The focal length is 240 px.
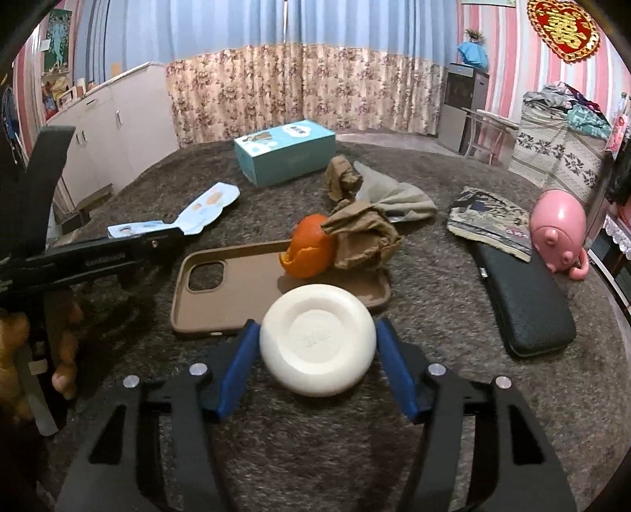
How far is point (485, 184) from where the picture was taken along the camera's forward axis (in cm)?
27.1

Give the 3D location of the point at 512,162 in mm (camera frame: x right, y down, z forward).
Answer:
(1596, -784, 1375)

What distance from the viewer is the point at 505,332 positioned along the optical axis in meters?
0.12

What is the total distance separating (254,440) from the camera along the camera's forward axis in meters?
0.09

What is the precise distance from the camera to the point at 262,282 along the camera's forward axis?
0.551 feet

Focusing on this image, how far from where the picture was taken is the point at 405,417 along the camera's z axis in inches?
3.88

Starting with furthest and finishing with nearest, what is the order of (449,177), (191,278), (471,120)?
(471,120) → (449,177) → (191,278)

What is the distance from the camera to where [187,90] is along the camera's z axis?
1.48 m

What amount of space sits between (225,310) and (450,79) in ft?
9.61

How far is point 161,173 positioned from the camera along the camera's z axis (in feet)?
1.01

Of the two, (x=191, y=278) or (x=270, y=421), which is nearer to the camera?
(x=270, y=421)

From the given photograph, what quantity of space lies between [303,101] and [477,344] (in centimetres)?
232.4

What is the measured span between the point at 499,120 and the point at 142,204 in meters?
2.46

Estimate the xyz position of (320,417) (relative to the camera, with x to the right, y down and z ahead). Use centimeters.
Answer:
(0.2, 7.8, 10.2)

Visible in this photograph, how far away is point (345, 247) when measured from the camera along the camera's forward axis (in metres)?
0.15

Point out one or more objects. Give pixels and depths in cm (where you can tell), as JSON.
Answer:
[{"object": "orange peel", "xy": [309, 250], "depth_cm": 14.8}, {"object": "teal box", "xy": [284, 156], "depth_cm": 25.0}, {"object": "pink pig toy", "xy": [557, 232]}, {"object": "magazine", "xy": [488, 225], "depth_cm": 18.3}, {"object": "grey cloth", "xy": [398, 193], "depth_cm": 21.7}, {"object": "brown phone case", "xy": [236, 288], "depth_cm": 16.4}]

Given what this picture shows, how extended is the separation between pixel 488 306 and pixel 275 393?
0.518 feet

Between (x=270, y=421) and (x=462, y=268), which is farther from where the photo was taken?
(x=462, y=268)
